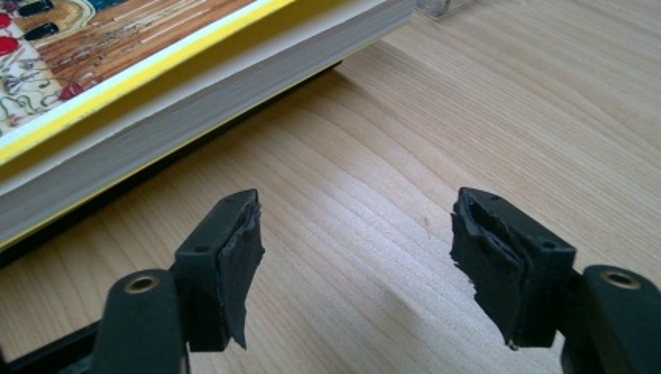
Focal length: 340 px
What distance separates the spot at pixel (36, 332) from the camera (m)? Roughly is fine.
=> Around 0.11 m
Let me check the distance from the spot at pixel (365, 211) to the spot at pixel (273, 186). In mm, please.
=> Around 42 mm
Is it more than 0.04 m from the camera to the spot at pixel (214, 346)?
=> Yes
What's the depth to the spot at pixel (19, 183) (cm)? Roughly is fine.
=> Around 8 cm
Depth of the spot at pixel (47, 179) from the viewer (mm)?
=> Around 87 mm
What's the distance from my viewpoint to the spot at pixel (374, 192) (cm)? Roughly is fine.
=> Around 15 cm
